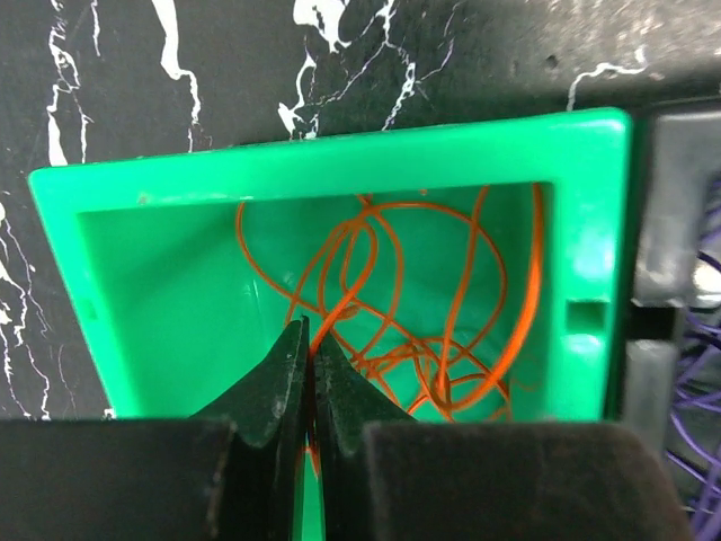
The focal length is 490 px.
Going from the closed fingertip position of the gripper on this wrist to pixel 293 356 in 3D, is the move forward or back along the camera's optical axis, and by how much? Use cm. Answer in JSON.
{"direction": "back", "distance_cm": 3.9}

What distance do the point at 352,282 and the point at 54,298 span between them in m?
0.156

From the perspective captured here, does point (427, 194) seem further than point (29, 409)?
No

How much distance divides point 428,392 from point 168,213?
109mm

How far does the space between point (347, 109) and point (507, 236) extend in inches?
2.62

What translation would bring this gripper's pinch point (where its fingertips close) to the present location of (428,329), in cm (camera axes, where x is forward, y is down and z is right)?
(3.3, 0.3, 4.1)

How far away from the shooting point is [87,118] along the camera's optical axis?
18.5 centimetres

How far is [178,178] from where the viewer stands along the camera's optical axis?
0.315ft

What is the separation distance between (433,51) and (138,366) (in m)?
0.125

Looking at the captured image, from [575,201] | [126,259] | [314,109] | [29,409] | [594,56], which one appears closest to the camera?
[575,201]

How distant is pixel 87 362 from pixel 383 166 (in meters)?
0.223

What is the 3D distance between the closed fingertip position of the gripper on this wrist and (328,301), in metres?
0.040

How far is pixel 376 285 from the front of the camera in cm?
18.0

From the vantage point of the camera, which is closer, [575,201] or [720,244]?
[575,201]

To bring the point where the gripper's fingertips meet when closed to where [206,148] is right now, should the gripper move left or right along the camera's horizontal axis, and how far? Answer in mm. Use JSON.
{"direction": "left", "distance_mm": 42}

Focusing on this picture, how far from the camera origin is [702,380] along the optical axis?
0.552 ft

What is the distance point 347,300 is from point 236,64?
91 millimetres

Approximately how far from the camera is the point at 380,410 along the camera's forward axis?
84 millimetres

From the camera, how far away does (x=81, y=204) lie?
10.3 centimetres

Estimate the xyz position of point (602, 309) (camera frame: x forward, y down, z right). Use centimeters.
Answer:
(8.8, 0.7, 4.2)

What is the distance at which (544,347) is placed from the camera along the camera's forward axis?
0.324 feet

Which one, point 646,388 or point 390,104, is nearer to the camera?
point 646,388

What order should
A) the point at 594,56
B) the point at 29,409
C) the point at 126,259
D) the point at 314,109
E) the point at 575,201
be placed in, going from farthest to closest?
the point at 29,409
the point at 314,109
the point at 594,56
the point at 126,259
the point at 575,201

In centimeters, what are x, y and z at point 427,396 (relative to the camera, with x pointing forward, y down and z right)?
(17.9, 4.6, 2.4)

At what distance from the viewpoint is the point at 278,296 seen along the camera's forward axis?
0.628 feet

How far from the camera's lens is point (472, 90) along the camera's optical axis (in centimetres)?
15.2

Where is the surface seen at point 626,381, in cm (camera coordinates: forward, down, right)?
(9.1, 2.0, 4.7)
